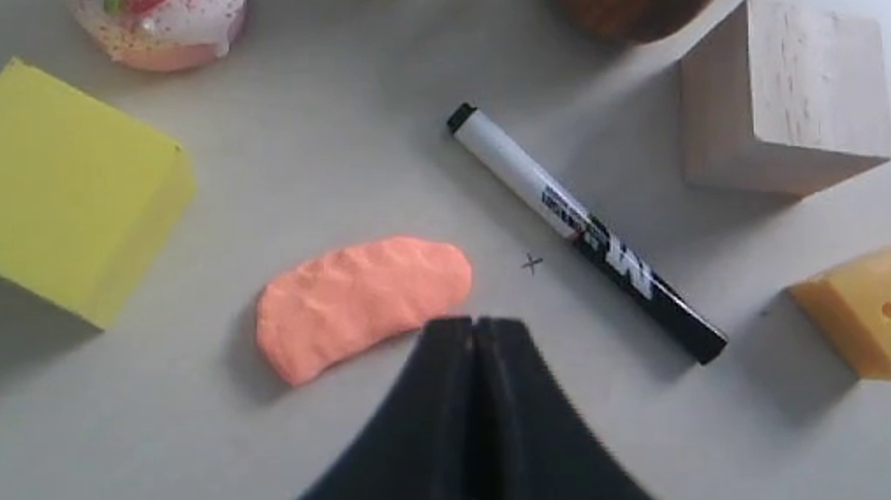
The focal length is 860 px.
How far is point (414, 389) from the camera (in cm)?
9.4
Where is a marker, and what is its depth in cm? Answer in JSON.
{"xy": [471, 125], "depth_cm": 36.0}
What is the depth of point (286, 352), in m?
0.318
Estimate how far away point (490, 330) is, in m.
0.112
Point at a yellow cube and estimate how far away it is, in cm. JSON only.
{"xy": [51, 191], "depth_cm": 26.9}
